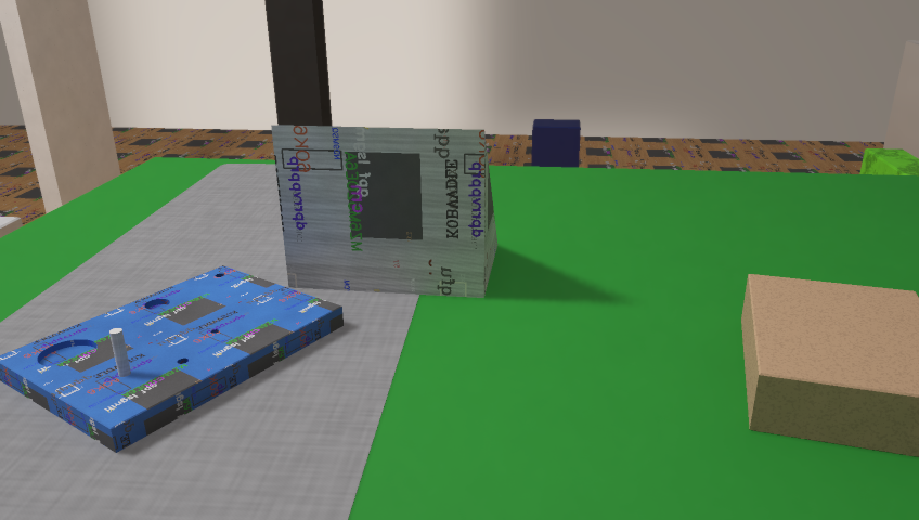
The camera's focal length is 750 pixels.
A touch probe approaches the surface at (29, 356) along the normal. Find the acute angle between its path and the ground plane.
approximately 90 degrees
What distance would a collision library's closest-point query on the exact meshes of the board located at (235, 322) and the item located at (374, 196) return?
approximately 19 millimeters
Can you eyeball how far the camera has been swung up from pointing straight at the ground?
approximately 67 degrees
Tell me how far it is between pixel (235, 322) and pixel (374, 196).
approximately 115 millimeters
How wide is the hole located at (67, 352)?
approximately 29 millimeters
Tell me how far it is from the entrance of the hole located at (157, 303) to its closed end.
approximately 4 millimeters
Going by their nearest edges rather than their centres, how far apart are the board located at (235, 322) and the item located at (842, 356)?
approximately 232 millimeters
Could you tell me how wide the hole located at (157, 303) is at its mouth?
approximately 15 millimeters
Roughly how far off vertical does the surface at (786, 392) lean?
approximately 0 degrees
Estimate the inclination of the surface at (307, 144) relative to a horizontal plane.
approximately 90 degrees
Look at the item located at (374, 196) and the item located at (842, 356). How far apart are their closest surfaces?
approximately 160 millimeters
